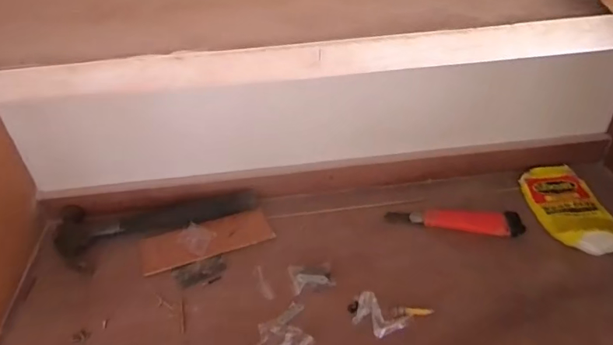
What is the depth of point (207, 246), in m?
0.647
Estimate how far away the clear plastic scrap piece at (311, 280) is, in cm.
59.1
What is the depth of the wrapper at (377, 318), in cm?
53.8
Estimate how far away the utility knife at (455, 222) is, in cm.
65.4
